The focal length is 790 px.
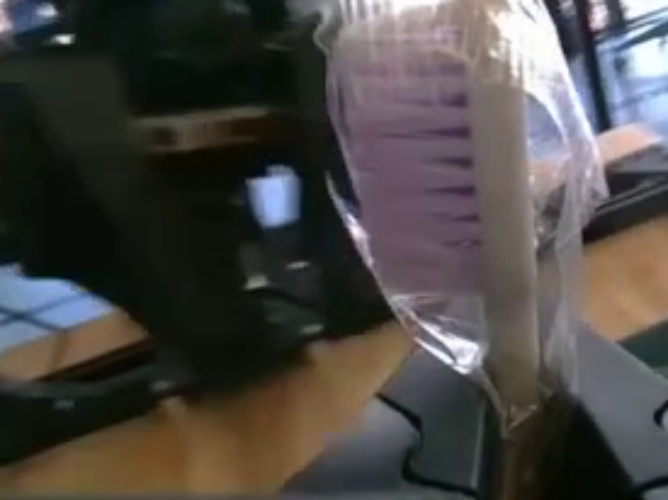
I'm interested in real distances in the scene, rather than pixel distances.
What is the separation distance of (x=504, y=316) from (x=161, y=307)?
0.098 meters

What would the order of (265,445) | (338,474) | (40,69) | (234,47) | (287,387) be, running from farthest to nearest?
(287,387) > (265,445) > (234,47) > (40,69) > (338,474)

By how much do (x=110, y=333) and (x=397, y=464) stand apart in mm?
679

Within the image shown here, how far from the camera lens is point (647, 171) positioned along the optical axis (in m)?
0.615

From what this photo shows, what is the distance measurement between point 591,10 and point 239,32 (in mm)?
2494

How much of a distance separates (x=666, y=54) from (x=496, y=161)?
3594mm

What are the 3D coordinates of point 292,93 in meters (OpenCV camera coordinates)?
(-0.011, -0.044, 0.218)

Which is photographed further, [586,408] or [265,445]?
[265,445]

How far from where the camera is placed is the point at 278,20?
0.215 metres

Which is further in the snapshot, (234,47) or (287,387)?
(287,387)

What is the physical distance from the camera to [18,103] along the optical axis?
177mm

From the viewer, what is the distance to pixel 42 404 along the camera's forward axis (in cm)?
58.1

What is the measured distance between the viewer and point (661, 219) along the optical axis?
0.580m

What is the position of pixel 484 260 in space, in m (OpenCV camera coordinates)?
(0.015, 0.001, 0.075)

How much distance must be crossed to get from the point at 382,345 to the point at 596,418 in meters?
0.496

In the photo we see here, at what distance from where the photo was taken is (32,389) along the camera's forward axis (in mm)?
583

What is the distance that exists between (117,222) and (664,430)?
0.424 ft

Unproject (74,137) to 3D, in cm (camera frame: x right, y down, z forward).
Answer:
(-5.6, -2.5, 17.7)

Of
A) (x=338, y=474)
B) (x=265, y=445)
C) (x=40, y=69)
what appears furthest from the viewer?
(x=265, y=445)

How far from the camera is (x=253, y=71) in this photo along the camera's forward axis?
21.5cm

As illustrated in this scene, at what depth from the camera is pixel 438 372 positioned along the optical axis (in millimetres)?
80

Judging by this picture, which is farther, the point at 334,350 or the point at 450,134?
the point at 334,350

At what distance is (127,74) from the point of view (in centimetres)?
20.6
